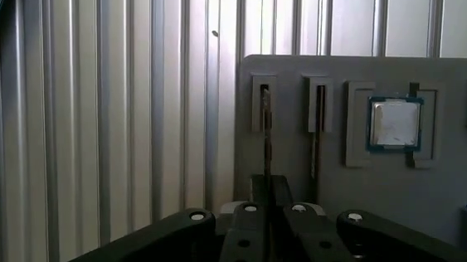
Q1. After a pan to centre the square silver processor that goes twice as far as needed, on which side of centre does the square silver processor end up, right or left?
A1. Left.

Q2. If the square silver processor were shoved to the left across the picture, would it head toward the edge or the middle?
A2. The middle.

